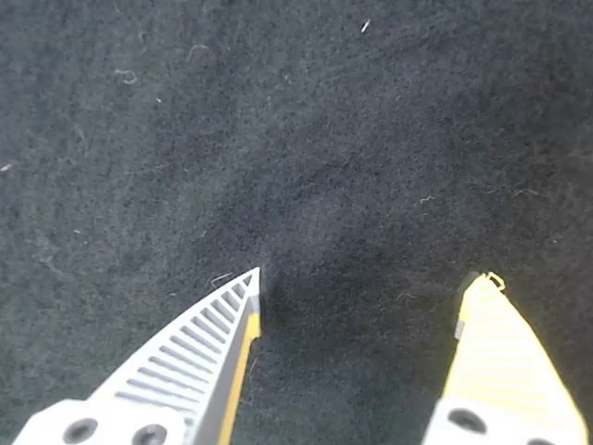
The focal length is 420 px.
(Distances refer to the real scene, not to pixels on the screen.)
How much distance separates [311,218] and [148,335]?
0.061 metres

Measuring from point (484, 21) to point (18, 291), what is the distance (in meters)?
0.156

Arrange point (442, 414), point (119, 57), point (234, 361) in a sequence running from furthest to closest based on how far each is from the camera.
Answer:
point (119, 57) → point (234, 361) → point (442, 414)

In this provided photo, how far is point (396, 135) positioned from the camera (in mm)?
122

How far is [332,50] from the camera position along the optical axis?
0.393 feet

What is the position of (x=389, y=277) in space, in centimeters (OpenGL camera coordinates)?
(3.1, -1.8, -12.7)

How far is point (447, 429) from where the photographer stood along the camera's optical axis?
2.68 inches

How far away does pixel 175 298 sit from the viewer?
12.7 cm

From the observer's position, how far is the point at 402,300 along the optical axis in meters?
0.128

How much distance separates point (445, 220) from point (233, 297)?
0.216ft

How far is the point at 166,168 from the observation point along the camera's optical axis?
123 mm

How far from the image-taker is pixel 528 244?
4.96 inches

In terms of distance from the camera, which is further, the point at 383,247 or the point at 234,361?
the point at 383,247

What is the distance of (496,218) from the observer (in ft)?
0.411

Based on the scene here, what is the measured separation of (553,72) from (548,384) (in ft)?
0.285

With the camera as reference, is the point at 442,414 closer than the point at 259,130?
Yes

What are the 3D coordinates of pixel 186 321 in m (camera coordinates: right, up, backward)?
(-0.024, -0.025, -0.100)

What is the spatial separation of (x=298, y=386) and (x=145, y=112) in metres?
0.094

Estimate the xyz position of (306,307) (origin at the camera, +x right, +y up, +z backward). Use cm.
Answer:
(0.6, -2.7, -12.8)

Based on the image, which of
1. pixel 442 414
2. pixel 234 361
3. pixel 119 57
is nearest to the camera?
pixel 442 414

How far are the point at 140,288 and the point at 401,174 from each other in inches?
3.33

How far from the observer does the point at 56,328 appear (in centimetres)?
12.9

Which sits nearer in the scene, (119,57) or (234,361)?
(234,361)
